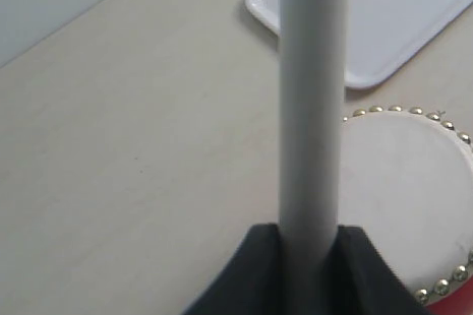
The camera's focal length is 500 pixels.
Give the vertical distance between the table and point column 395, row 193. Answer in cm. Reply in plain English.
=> Point column 395, row 193 is 10.7 centimeters above the table.
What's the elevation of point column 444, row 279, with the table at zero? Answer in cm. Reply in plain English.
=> Relative to the table, the height of point column 444, row 279 is 10.2 centimeters.
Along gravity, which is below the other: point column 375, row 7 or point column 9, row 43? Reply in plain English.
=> Of point column 375, row 7 and point column 9, row 43, point column 375, row 7 is lower.
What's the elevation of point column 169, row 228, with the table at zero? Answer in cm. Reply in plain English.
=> Point column 169, row 228 is 0.0 centimeters above the table.
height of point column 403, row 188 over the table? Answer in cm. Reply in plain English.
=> Measured up from the table, point column 403, row 188 is at 10.7 centimeters.
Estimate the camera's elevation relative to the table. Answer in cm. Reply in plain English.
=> The lens's height over the table is 37.2 centimeters.
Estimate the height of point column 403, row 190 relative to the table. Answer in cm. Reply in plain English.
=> Measured up from the table, point column 403, row 190 is at 10.7 centimeters.
